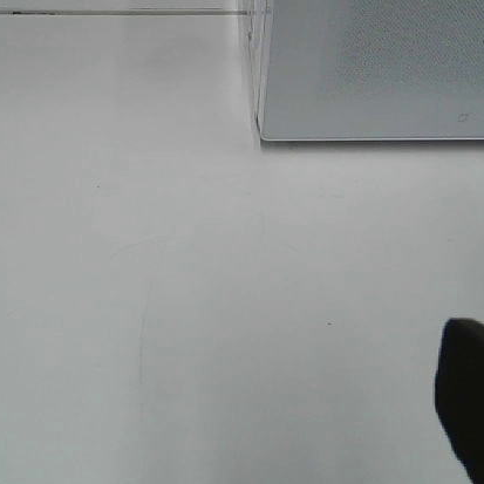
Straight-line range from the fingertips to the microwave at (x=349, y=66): 0.41 m.
